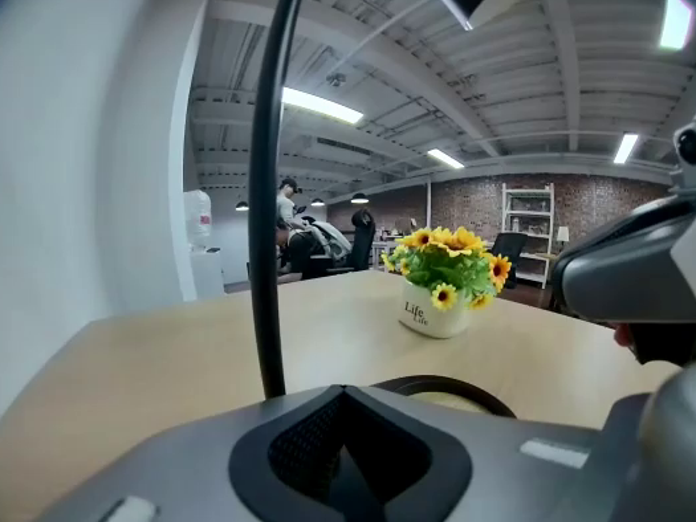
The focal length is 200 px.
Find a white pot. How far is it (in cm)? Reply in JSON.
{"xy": [419, 315], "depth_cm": 29.6}
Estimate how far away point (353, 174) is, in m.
4.827
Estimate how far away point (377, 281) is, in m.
0.652
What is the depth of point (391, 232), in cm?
392.5
